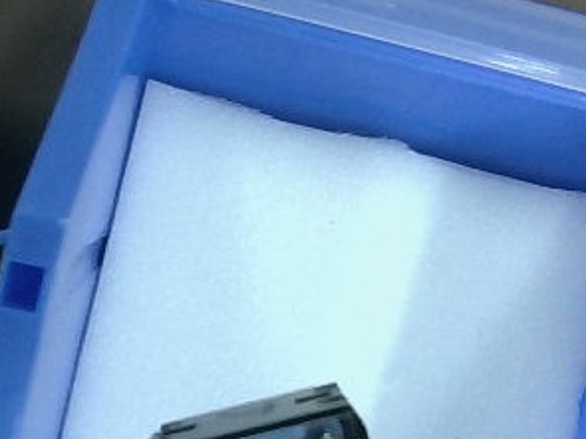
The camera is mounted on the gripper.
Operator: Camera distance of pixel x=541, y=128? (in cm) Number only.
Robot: 29.2
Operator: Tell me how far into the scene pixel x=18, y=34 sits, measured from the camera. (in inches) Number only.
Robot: 12.7
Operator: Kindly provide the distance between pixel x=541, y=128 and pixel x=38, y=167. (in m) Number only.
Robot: 0.161
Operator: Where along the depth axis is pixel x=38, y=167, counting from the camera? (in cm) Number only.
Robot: 20.0
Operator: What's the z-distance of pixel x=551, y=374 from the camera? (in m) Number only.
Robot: 0.317
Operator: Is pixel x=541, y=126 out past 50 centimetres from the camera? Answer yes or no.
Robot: No.
